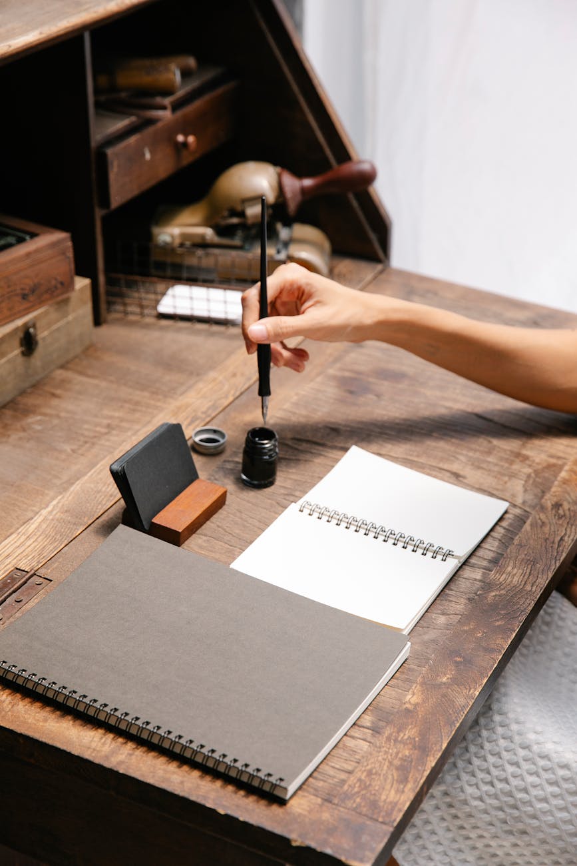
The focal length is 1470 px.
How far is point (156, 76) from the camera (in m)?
1.386
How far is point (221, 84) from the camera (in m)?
1.482
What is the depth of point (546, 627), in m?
1.171
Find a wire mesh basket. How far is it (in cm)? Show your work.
Location: (178, 282)
Edges: (106, 279), (251, 284)
Apparent size = √((251 − 106)² + (284 − 279)²) = 145 px
Actual size ≈ 14.3 cm
Depth = focal length × actual size / apparent size = 1470 × 14.3 / 145 = 145.0 cm
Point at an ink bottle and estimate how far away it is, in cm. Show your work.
Location: (259, 457)
Edges: (257, 487), (263, 427)
Apparent size = √((263 − 257)² + (487 − 427)²) = 60 px
Actual size ≈ 4.6 cm
Depth = focal length × actual size / apparent size = 1470 × 4.6 / 60 = 112.7 cm
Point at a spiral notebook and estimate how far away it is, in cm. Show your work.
Location: (372, 539)
Edges: (232, 565), (502, 513)
Apparent size = √((502 − 232)² + (565 − 513)²) = 275 px
Actual size ≈ 20.2 cm
Depth = focal length × actual size / apparent size = 1470 × 20.2 / 275 = 108.0 cm
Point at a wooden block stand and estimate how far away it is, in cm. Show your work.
Location: (188, 511)
Edges: (155, 537), (219, 485)
Apparent size = √((219 − 155)² + (537 − 485)²) = 82 px
Actual size ≈ 6.0 cm
Depth = focal length × actual size / apparent size = 1470 × 6.0 / 82 = 107.6 cm
